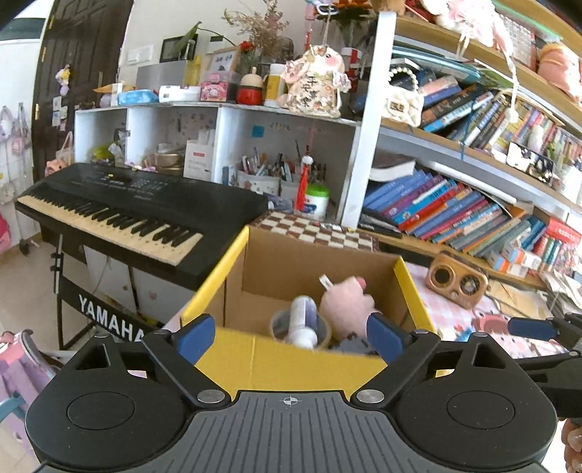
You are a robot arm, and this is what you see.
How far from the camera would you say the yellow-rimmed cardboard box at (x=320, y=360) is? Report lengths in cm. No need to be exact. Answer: Measured from the camera, the yellow-rimmed cardboard box at (x=320, y=360) is 20 cm away.
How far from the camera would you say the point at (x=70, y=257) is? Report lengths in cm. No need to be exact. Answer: Measured from the camera, the point at (x=70, y=257) is 144 cm away.
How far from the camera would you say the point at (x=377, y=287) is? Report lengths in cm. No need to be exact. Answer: Measured from the camera, the point at (x=377, y=287) is 40 cm away.
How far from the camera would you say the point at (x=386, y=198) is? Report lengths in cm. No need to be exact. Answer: Measured from the camera, the point at (x=386, y=198) is 70 cm away.
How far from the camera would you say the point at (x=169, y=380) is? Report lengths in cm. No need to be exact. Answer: Measured from the camera, the point at (x=169, y=380) is 6 cm away.
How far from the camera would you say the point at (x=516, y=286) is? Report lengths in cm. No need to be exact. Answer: Measured from the camera, the point at (x=516, y=286) is 62 cm away.
